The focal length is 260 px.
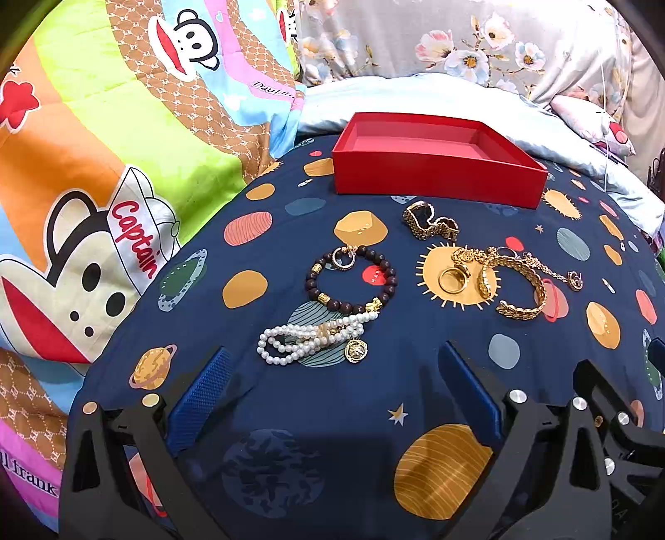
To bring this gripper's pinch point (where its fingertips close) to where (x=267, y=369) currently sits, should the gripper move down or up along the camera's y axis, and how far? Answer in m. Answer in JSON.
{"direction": "down", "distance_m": 0.022}

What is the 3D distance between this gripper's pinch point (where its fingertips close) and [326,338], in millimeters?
9

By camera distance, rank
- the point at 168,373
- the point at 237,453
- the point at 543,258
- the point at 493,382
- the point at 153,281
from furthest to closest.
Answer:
the point at 153,281, the point at 543,258, the point at 168,373, the point at 237,453, the point at 493,382

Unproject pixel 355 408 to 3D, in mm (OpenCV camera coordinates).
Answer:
(12, 70, 116)

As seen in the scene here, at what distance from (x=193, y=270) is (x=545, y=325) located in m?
0.283

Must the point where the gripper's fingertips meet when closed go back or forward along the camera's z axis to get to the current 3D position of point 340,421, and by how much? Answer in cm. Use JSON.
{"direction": "back", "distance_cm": 1.9}

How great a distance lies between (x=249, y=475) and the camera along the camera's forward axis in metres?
0.089

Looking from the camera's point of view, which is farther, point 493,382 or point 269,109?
point 269,109

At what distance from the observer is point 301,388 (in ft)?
0.412

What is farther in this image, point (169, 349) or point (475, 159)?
point (475, 159)

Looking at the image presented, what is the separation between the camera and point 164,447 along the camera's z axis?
0.043 m

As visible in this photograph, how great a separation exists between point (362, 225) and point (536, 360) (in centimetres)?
17.6

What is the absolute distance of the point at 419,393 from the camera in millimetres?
117

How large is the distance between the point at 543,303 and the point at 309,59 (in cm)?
127.9

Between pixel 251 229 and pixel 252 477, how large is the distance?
0.205m

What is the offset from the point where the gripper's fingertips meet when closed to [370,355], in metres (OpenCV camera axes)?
(0.021, 0.013, 0.006)

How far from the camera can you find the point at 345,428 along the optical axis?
108 mm

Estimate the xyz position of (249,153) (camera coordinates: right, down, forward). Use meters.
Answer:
(-0.123, -0.173, 0.338)

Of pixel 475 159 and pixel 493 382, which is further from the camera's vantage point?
pixel 475 159

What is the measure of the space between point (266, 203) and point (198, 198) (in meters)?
0.081

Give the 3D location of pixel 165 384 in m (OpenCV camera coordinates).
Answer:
(-0.105, 0.071, 0.123)

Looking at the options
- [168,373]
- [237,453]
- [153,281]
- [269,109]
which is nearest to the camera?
[237,453]

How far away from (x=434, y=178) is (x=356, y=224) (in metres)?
0.095

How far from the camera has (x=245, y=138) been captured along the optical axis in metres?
0.358

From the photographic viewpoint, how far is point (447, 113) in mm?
441

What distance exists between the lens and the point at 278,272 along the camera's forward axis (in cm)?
18.8

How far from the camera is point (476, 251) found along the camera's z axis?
0.185 metres
